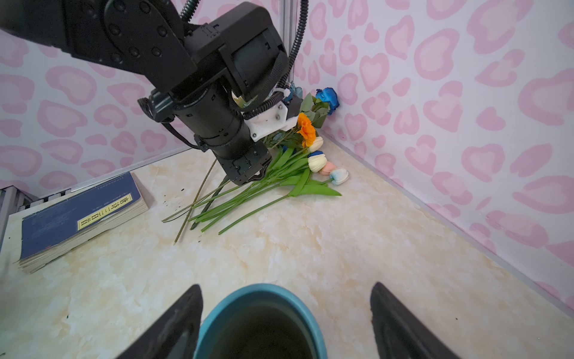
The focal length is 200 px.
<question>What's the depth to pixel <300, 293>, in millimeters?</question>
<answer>about 317 millimeters</answer>
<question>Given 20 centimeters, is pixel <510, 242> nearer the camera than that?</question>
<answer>no</answer>
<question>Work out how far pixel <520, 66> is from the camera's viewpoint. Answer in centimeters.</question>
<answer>about 28.0 centimeters</answer>
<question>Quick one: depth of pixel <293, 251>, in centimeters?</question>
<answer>about 36.2 centimeters</answer>
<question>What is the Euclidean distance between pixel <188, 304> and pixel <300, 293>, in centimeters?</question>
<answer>about 27.2 centimeters</answer>
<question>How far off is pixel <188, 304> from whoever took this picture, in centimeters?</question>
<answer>about 8.0 centimeters</answer>
